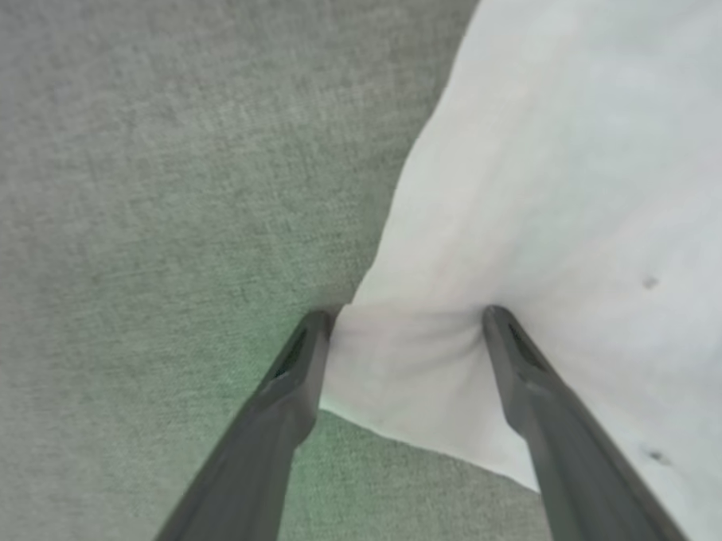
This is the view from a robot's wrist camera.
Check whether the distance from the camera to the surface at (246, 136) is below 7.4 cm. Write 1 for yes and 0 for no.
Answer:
0
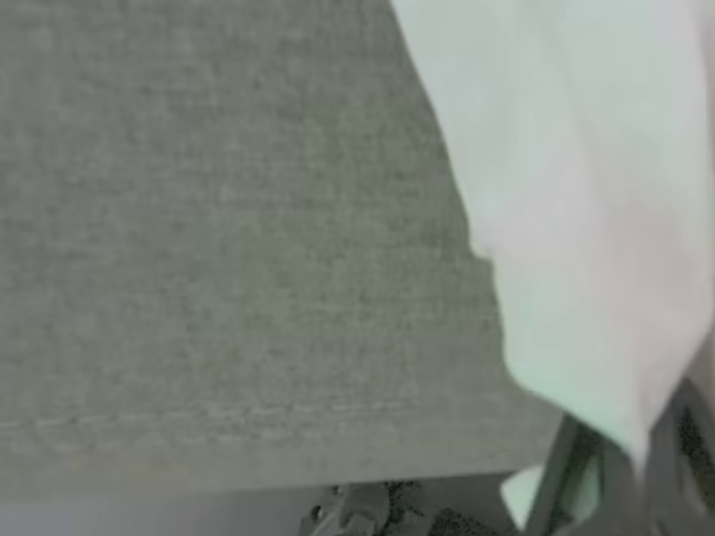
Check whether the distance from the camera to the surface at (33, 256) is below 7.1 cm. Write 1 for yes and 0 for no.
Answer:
0
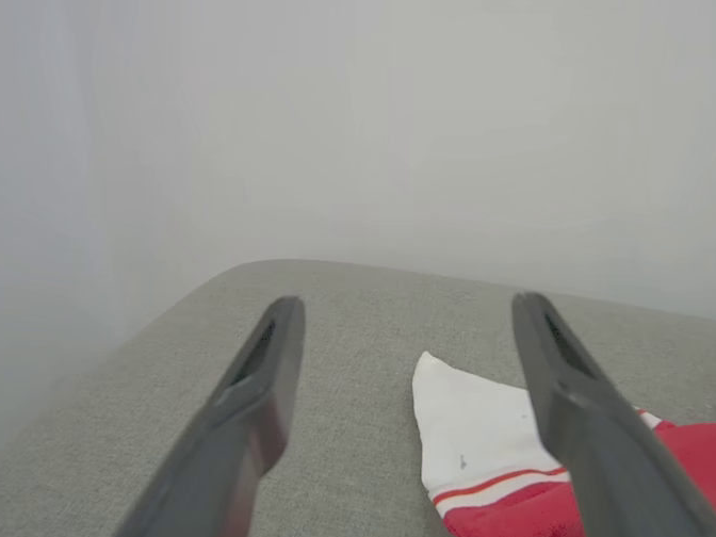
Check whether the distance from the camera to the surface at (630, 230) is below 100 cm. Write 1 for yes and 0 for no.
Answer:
1
